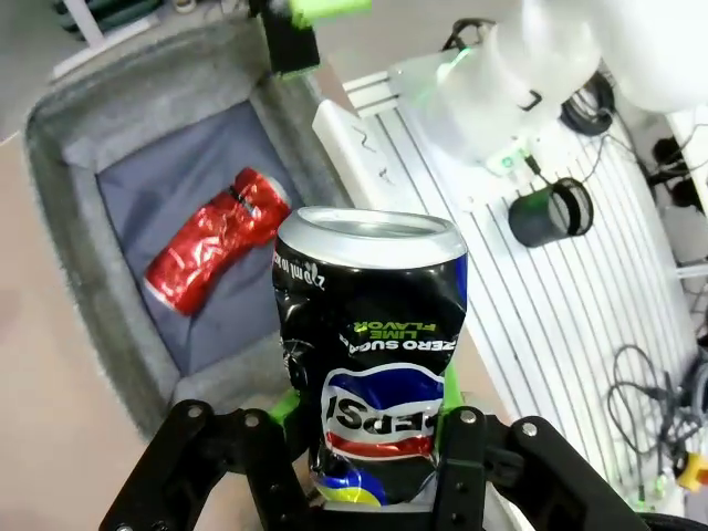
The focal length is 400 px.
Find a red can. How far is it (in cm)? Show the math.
Pixel: (216, 238)
Edges: (192, 215), (236, 261)
Size in pixels = √((236 - 192)² + (261 - 215)²) = 64 px
Actual size ≈ 5.0 cm
Distance from the camera = focal length · actual size / size in pixels = 400 · 5.0 / 64 = 31.2 cm
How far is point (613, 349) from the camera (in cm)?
56.7
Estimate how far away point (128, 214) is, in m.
0.319
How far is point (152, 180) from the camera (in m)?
0.327
